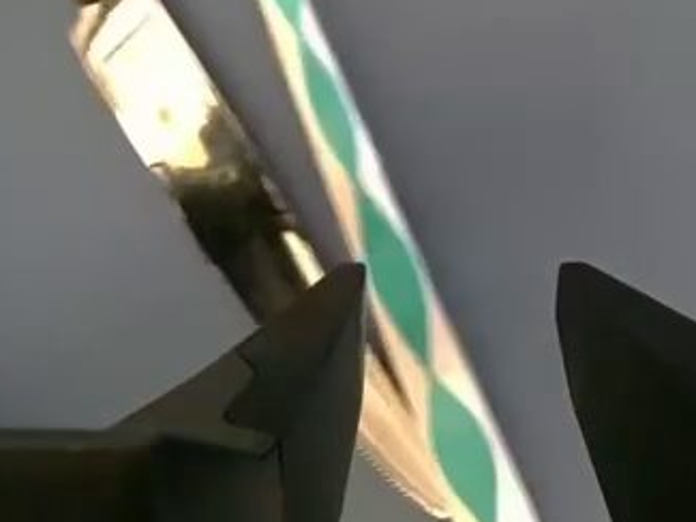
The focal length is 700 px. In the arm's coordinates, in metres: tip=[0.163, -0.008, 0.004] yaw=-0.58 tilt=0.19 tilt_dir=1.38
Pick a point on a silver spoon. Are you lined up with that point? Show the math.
Silver spoon: pixel (345, 129)
Going straight down, the gripper lands at: (458, 261)
Offset right in the image ≈ -0.019 m
Offset up in the image ≈ 0.024 m
Image right, in the arm's axes = (cos(yaw), sin(yaw)) = (cos(-0.58), sin(-0.58)) = (0.836, -0.548)
Image up, in the arm's axes = (-sin(yaw), cos(yaw)) = (0.548, 0.836)
Move = offset right · image right + offset up · image up = -0.019 · (0.836, -0.548) + 0.024 · (0.548, 0.836) = (-0.003, 0.030) m
Target = tip + move = (0.163, -0.008) + (-0.003, 0.030) = (0.160, 0.022) m
Distance to move = √((-0.003)² + 0.030²) = 0.030 m
Lined up (within 0.02 m)? 0.030 ≥ 0.02, so no
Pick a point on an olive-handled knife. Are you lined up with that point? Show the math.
Olive-handled knife: pixel (144, 78)
Going straight down, the gripper lands at: (458, 261)
Offset right in the image ≈ -0.052 m
Offset up in the image ≈ 0.033 m
Image right, in the arm's axes = (cos(yaw), sin(yaw)) = (cos(-0.58), sin(-0.58)) = (0.836, -0.548)
Image up, in the arm's axes = (-sin(yaw), cos(yaw)) = (0.548, 0.836)
Move = offset right · image right + offset up · image up = -0.052 · (0.836, -0.548) + 0.033 · (0.548, 0.836) = (-0.025, 0.056) m
Target = tip + move = (0.163, -0.008) + (-0.025, 0.056) = (0.138, 0.048) m
Distance to move = √((-0.025)² + 0.056²) = 0.061 m
Lined up (within 0.02 m)? 0.061 ≥ 0.02, so no
